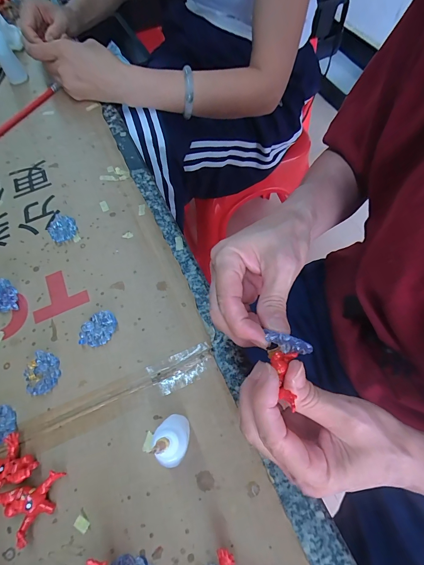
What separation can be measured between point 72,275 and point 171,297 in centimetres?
11.1

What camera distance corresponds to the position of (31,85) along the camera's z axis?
45.6 cm

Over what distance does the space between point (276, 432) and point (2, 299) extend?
0.948ft

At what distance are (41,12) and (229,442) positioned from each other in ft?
2.03

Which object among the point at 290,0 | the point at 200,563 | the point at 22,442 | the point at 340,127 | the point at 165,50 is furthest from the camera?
the point at 165,50

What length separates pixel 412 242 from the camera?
0.22 meters

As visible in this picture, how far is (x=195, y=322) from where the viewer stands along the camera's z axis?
0.28m

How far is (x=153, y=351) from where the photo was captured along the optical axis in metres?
0.27

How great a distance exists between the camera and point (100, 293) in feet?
0.97

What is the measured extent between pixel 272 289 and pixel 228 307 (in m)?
0.04

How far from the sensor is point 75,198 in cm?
35.4

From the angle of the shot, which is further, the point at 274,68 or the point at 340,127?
the point at 274,68

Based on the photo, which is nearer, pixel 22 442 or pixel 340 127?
pixel 22 442

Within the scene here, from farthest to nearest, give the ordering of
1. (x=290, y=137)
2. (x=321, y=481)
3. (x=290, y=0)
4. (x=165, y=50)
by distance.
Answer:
1. (x=290, y=137)
2. (x=165, y=50)
3. (x=290, y=0)
4. (x=321, y=481)

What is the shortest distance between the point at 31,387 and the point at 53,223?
0.605 ft

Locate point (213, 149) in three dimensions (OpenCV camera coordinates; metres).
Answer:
(0.002, -0.257, 0.577)

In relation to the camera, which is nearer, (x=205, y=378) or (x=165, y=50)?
(x=205, y=378)

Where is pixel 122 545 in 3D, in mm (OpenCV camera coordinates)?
(-66, 193, 205)

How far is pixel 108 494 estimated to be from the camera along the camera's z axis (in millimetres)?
219

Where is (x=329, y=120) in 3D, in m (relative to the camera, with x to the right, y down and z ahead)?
(0.538, -0.749, 1.408)

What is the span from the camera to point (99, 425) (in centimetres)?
23.9

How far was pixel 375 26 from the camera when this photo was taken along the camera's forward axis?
1463 mm

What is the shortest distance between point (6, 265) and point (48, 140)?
0.20 meters
